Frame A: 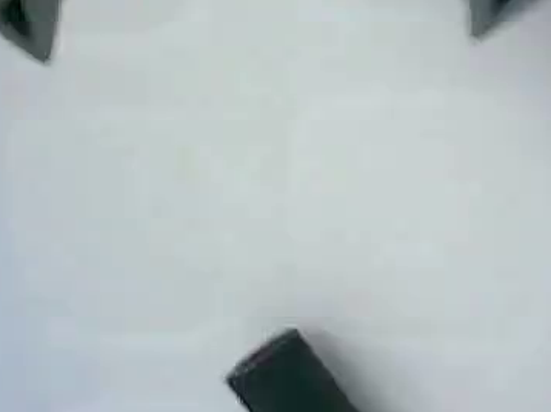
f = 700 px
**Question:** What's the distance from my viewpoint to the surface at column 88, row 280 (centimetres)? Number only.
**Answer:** 24.7

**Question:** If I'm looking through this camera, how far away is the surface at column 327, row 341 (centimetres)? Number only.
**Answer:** 28.4

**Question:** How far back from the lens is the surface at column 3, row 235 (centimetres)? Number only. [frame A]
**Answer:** 23.7

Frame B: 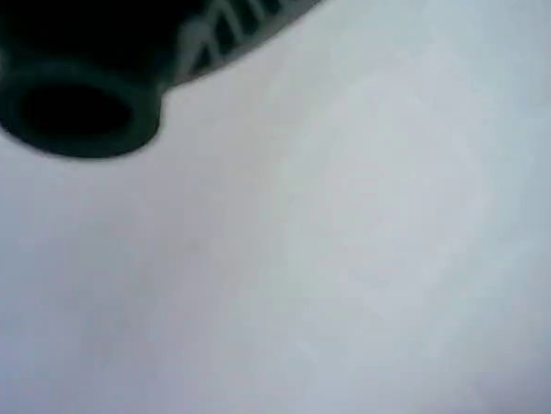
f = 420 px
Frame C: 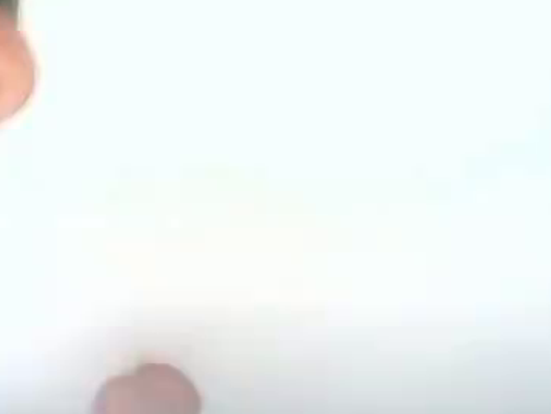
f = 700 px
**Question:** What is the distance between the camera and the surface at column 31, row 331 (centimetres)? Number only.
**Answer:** 23.9

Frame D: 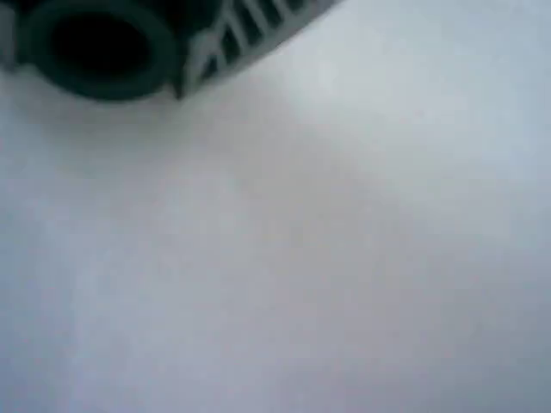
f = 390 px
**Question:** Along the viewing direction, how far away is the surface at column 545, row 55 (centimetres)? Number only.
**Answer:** 9.8

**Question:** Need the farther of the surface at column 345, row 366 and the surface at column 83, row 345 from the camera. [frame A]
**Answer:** surface at column 345, row 366

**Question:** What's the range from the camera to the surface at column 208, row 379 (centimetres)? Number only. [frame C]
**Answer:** 23.3

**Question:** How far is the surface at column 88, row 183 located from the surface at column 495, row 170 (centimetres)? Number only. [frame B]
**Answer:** 25.5

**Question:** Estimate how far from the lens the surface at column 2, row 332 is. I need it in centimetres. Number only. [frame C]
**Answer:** 23.8

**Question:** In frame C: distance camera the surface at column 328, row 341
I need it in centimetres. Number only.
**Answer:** 24.2

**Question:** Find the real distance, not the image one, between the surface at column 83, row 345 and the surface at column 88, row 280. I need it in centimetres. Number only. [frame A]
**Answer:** 2.2

